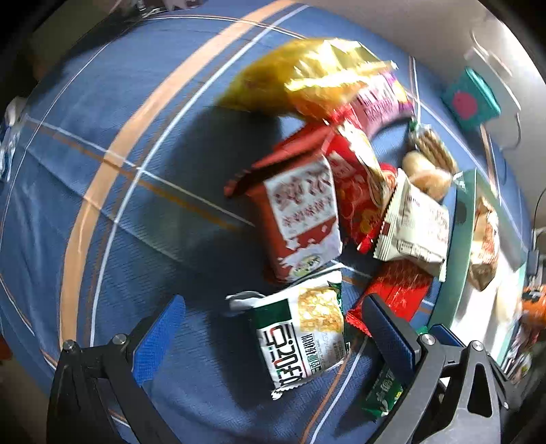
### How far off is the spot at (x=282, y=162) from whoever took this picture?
Looks like 0.077 m.

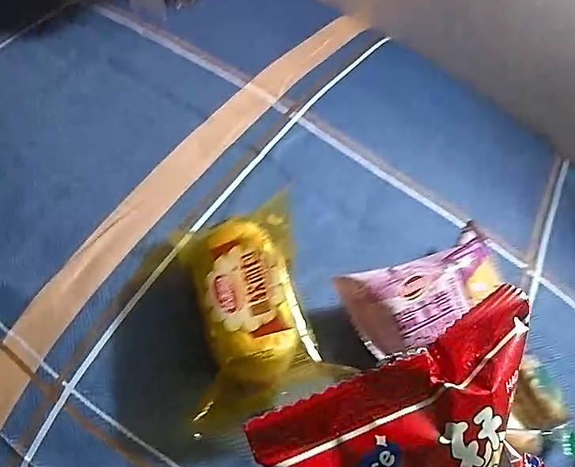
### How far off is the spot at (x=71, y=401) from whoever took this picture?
Looks like 0.207 m.

